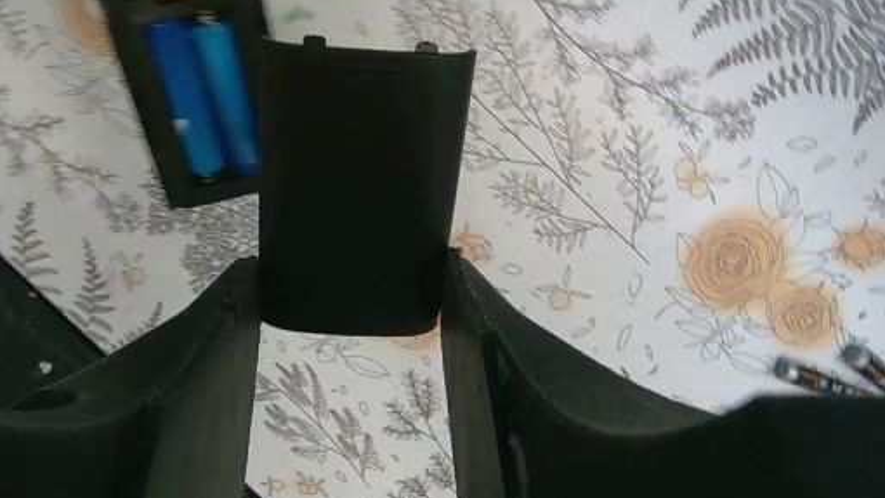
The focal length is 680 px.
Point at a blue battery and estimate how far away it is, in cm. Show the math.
Location: (172, 47)
Opposite edges: (165, 22), (213, 178)
Size in the image = √((213 − 165)² + (178 − 22)²) = 163 px
True size ≈ 4.3 cm
Depth = focal length × true size ÷ size in the image = 680 × 4.3 ÷ 163 = 17.9 cm
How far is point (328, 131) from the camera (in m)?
0.128
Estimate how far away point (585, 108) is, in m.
0.283
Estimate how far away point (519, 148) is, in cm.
28.7
